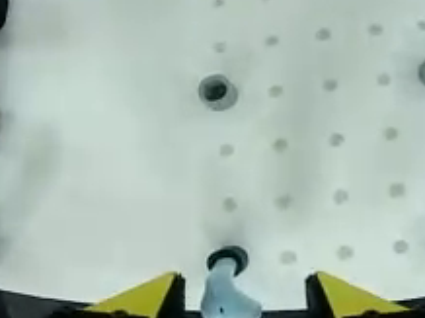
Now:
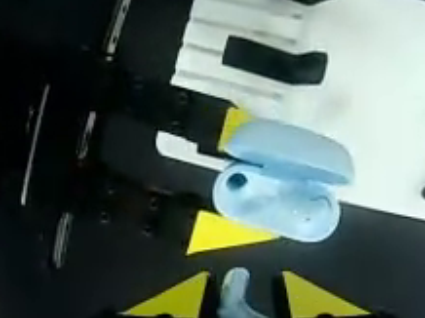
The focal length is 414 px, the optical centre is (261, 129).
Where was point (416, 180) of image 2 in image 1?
[198, 246]
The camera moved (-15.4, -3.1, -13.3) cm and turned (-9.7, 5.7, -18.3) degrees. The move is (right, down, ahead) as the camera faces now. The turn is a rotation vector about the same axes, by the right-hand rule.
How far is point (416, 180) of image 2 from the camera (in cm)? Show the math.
Same point in image 1: (198, 246)
Lens distortion: too large to triangulate
Depth: about 27.9 cm
